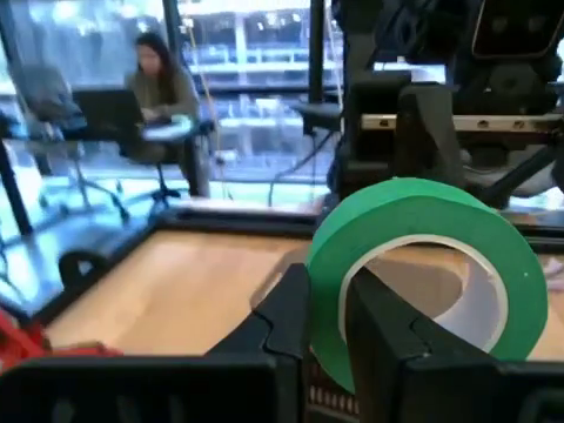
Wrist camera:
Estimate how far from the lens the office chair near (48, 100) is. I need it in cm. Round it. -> The office chair near (48, 100) is at a depth of 252 cm.
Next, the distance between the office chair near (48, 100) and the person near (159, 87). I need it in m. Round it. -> The distance from the office chair near (48, 100) to the person near (159, 87) is 0.80 m.
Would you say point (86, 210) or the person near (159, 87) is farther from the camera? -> Of point (86, 210) and the person near (159, 87), the camera is farther from point (86, 210).
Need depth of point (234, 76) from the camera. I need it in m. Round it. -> Relative to the camera, point (234, 76) sits at a depth of 3.38 m.
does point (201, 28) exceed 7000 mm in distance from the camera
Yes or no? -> no
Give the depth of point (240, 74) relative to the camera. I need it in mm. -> The camera sees point (240, 74) at a depth of 3370 mm.
